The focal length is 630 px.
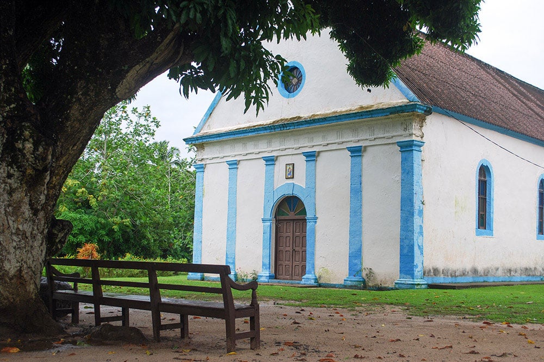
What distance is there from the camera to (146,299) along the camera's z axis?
7750 mm

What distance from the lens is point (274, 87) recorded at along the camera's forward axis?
21.6 meters

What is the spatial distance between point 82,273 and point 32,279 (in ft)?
48.5

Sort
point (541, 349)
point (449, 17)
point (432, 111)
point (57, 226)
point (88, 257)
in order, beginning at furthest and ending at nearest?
point (88, 257) > point (432, 111) > point (449, 17) > point (57, 226) > point (541, 349)

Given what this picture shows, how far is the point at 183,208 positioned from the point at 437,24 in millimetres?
25845

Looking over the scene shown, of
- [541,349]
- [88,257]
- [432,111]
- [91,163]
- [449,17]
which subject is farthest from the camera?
[91,163]

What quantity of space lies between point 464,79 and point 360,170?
7.17 m

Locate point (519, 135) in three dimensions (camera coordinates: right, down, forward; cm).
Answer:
(848, -157, 2162)

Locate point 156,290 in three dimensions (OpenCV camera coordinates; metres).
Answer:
(-1.33, 1.26, 7.28)

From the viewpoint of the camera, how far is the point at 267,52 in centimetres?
900

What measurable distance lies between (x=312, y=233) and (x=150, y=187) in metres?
13.9

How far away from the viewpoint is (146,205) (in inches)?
1161

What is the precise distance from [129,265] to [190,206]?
28.6 meters

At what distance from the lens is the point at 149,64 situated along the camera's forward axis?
324 inches

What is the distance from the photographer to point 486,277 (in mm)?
19719

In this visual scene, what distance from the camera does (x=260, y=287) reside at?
1783 centimetres

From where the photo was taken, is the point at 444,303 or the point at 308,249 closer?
the point at 444,303

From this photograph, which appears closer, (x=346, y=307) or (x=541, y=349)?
(x=541, y=349)

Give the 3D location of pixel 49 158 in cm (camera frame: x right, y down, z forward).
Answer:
(-257, -26, 728)

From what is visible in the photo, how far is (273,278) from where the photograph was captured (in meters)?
20.3

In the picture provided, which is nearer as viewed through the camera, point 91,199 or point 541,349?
point 541,349

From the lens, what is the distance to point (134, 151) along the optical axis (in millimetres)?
30828

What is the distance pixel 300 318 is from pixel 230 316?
11.4ft
